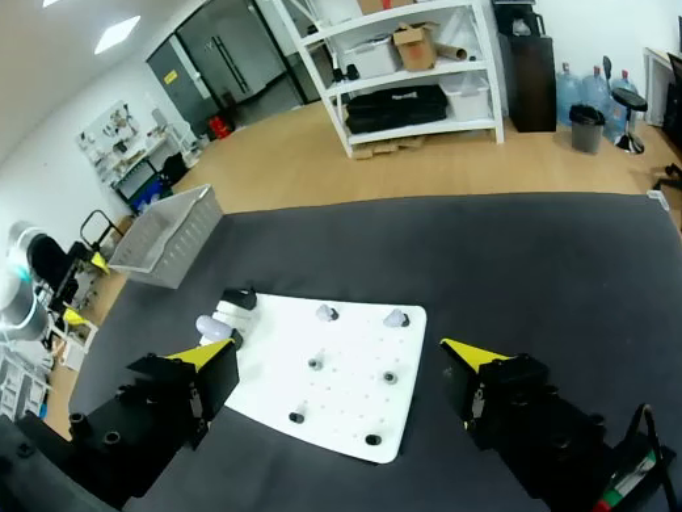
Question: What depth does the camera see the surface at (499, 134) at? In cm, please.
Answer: 151.9 cm

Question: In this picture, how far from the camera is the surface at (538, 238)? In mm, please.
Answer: 268 mm

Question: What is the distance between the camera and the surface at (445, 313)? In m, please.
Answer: 0.266 m

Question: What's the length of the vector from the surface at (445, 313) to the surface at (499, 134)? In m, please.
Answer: 1.800 m

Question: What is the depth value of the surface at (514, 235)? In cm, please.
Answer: 28.5 cm

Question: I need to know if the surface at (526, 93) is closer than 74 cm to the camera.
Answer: no

